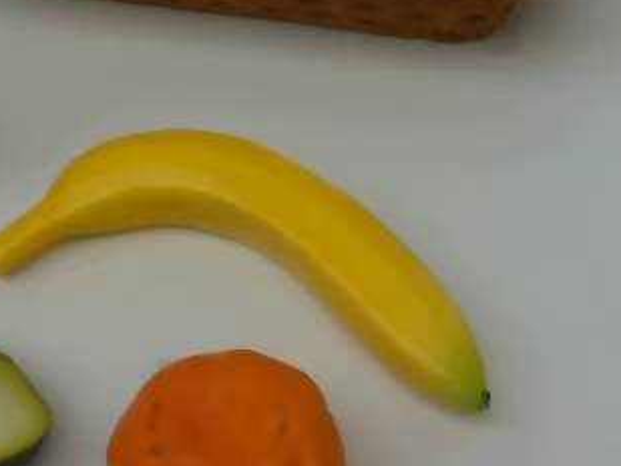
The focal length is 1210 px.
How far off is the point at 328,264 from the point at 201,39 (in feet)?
0.555

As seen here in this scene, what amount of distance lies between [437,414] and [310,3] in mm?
203

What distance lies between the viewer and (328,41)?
21.83 inches

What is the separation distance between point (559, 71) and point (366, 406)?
0.641 ft

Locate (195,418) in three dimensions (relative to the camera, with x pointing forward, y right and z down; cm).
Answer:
(37.0, -3.4, 5.6)

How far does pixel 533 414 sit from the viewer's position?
42.8 centimetres

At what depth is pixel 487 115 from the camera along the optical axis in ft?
1.714

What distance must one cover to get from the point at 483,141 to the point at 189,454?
21.2 centimetres

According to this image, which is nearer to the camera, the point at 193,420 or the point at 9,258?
the point at 193,420

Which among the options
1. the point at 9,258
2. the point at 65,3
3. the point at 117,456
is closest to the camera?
the point at 117,456

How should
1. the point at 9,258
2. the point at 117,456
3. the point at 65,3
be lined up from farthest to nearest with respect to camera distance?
the point at 65,3 > the point at 9,258 > the point at 117,456

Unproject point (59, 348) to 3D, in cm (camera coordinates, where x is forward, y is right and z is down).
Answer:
(44.9, -9.2, 4.2)

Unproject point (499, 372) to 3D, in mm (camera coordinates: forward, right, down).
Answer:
(439, 68, 50)

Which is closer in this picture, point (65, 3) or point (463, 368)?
point (463, 368)

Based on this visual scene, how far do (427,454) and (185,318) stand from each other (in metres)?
0.104

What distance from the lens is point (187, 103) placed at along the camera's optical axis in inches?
20.82

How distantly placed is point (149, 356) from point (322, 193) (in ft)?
0.284

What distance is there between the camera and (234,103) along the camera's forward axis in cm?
52.8

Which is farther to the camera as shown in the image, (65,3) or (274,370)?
(65,3)

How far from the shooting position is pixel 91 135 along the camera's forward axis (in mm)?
518

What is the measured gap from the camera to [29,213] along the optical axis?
0.465 m

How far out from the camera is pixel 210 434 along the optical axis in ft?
1.200

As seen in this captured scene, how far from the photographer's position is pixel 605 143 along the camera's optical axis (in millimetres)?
511
